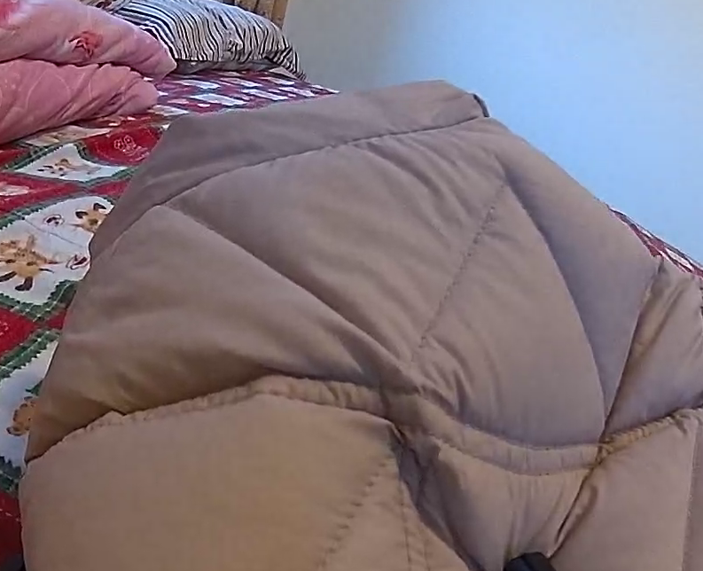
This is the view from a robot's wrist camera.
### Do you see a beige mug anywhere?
no

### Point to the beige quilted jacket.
(356, 430)

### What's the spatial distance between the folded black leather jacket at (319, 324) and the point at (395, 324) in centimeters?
no folded black leather jacket in view

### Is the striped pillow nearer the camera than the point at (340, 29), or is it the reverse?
the striped pillow

